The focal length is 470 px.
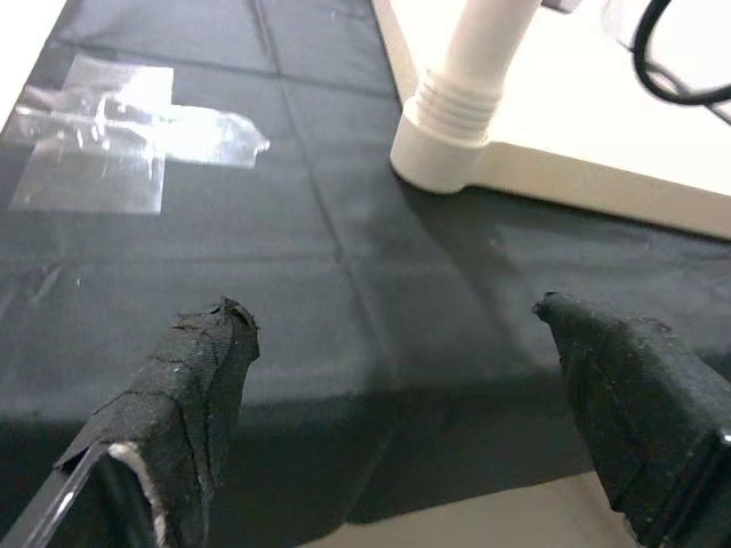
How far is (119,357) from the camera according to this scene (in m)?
0.159

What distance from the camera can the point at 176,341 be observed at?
0.256 ft

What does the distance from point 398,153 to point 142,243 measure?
160mm

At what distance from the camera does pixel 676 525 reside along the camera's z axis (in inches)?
2.51

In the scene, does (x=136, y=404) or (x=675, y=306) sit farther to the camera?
(x=675, y=306)

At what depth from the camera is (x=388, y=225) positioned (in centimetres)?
25.4

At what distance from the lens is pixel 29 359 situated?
0.489 feet

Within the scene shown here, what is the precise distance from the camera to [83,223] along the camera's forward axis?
19.3cm

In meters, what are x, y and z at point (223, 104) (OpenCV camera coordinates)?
(-0.089, -0.104, 0.286)

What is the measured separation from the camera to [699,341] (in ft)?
0.860

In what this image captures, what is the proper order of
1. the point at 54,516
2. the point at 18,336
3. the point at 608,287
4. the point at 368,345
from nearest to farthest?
the point at 54,516 < the point at 18,336 < the point at 368,345 < the point at 608,287

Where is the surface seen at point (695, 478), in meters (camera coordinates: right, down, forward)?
(0.043, 0.027, 0.061)

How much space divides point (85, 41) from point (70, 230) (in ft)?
0.563

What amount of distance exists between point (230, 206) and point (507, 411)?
0.163m

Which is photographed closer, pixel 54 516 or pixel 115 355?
pixel 54 516

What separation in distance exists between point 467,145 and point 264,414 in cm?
18.6

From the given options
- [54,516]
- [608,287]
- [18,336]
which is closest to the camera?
[54,516]

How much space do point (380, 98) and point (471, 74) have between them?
12.2 cm

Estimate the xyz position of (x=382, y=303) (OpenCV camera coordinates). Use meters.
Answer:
(0.006, 0.014, 0.212)

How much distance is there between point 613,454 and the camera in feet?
0.252

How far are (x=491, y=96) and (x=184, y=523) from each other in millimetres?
254

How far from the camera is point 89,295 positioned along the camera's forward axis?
17.2cm

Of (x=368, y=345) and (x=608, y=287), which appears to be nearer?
(x=368, y=345)
